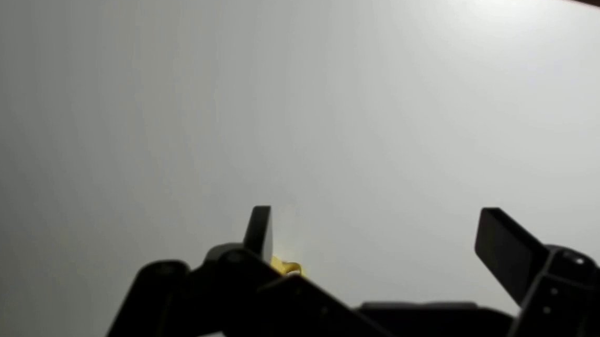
What depth would a depth sensor at the camera report for the surface at 454,265? -> 24.7 inches
What depth would a depth sensor at the camera report for the surface at 337,184? -> 22.3 inches
What depth would a depth sensor at the camera report for the surface at 257,50? -> 19.2 inches
What depth would a depth sensor at the camera report for the surface at 126,178? -> 21.9 inches
